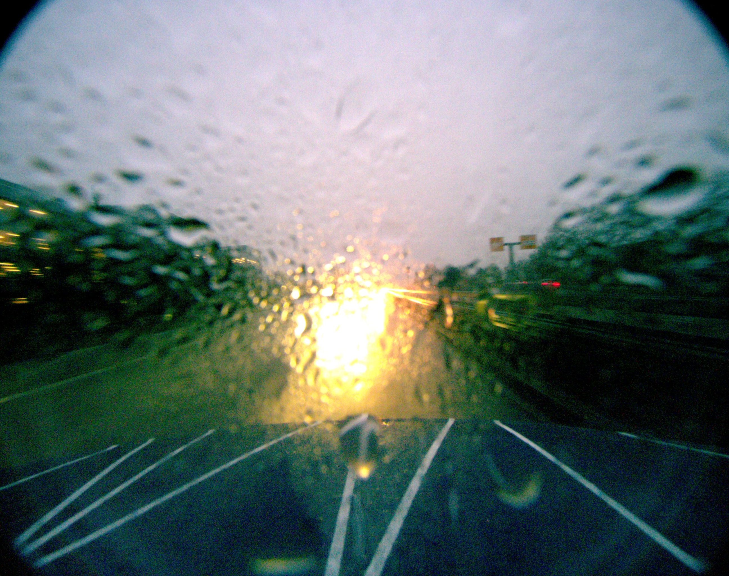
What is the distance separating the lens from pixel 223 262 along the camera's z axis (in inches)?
1853

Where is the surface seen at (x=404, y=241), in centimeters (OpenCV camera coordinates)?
(369, -464, 2418)

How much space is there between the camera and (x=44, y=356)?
7682mm

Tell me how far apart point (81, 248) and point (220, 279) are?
2488 centimetres

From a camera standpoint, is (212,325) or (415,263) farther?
(415,263)

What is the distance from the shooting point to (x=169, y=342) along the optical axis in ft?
30.7

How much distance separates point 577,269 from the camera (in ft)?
130

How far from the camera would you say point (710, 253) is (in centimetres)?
2189

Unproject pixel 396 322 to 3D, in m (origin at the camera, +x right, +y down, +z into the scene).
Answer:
(1.43, 1.50, 12.10)

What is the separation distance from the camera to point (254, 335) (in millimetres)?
9947

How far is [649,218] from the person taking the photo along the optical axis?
3058 cm

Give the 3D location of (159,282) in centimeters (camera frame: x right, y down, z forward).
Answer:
(-2277, -94, 2826)

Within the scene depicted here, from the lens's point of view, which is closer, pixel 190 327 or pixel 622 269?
pixel 190 327

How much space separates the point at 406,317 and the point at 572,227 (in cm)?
4986

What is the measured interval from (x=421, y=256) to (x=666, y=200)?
2866cm

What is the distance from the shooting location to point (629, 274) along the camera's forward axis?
2844cm

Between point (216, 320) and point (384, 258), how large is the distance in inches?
587

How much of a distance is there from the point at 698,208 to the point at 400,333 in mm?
37588

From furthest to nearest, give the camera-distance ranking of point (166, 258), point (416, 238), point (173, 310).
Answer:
1. point (173, 310)
2. point (166, 258)
3. point (416, 238)

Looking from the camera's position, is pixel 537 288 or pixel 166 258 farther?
pixel 166 258

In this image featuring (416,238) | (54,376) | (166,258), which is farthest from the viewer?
(166,258)

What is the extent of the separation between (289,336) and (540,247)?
35.5 metres

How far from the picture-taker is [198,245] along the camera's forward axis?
4249 centimetres
